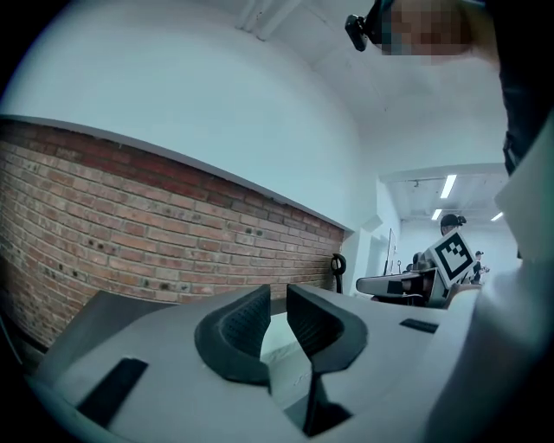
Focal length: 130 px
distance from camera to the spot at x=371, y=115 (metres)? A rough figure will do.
The camera is 1.43 m from the spot at x=371, y=115.
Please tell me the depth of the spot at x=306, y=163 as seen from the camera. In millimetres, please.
About 835 mm.
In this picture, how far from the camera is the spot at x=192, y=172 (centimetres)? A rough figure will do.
It's 56 cm away.
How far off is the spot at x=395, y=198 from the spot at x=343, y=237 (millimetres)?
Somewhere around 3599 mm.
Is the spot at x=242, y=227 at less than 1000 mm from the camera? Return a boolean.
True
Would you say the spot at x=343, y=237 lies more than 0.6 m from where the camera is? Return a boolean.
True
